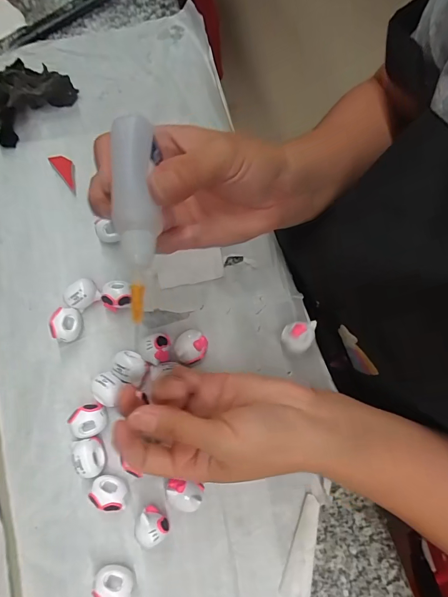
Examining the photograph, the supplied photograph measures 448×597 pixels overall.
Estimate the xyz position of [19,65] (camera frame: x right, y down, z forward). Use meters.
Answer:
(-0.185, -0.207, 0.331)

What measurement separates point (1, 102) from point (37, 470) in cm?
30.8

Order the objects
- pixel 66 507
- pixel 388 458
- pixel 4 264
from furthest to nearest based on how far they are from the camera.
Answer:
pixel 4 264 > pixel 66 507 > pixel 388 458

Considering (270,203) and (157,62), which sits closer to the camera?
(270,203)

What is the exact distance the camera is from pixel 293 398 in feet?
0.65

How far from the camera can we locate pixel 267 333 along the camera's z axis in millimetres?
276

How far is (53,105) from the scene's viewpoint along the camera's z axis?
332 millimetres

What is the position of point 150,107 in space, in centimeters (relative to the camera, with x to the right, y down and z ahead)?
(-7.0, -17.4, 34.6)

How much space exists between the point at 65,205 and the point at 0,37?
0.639 feet

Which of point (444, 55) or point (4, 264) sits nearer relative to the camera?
point (444, 55)

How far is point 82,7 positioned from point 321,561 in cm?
52.2

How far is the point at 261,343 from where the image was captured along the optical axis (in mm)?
273

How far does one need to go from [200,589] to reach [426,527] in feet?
0.51

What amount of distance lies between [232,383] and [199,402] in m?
0.02

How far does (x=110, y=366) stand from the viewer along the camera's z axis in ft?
0.85

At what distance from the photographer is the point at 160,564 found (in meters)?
0.22

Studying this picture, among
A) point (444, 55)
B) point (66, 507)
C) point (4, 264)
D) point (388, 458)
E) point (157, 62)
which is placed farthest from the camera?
point (157, 62)

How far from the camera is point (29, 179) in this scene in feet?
1.01

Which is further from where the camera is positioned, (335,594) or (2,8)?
(2,8)

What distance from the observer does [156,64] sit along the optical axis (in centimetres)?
35.8

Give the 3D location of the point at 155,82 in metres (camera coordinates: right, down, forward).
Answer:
(-0.066, -0.199, 0.353)

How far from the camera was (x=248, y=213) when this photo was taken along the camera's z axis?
0.22 metres

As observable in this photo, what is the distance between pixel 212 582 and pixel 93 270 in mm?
239
